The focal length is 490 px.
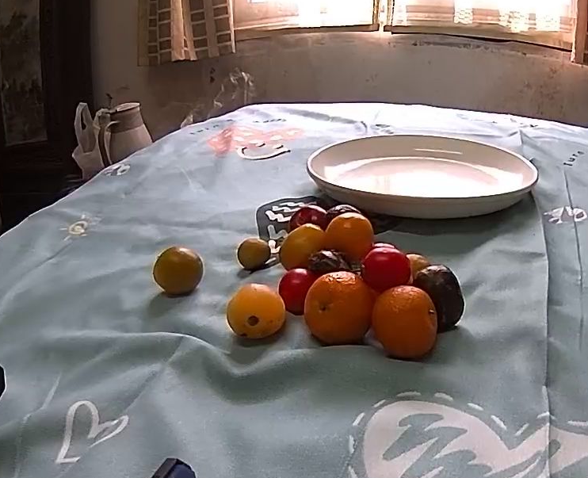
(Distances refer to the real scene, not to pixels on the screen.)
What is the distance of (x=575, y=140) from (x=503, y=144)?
6.37 inches

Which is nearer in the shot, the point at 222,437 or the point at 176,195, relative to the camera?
the point at 222,437

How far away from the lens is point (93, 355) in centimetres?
31.7

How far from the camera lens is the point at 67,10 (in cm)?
150.1

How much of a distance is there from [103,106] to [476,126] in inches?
60.07

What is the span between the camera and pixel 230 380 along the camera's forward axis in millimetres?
279

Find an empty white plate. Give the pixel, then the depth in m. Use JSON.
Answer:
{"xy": [421, 175], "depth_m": 0.555}

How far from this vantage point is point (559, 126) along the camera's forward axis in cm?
77.1

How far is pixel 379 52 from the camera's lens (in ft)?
4.356

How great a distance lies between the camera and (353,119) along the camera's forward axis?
81.1cm

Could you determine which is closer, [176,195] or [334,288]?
[334,288]

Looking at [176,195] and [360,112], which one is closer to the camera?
[176,195]

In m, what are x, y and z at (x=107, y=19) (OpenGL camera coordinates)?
(-0.735, 0.836, -1.620)

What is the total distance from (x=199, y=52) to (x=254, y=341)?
1.315 meters

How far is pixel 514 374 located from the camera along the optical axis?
0.804ft

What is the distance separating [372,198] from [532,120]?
54.2 centimetres

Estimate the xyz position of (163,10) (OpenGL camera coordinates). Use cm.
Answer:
(-40.8, 67.2, -129.2)

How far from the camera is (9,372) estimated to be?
0.311 metres
